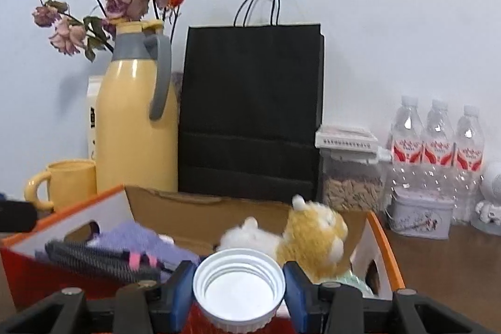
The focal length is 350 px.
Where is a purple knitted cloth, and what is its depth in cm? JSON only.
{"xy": [131, 236], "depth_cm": 33.1}
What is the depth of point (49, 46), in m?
0.830
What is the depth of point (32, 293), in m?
0.249
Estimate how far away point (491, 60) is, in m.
0.520
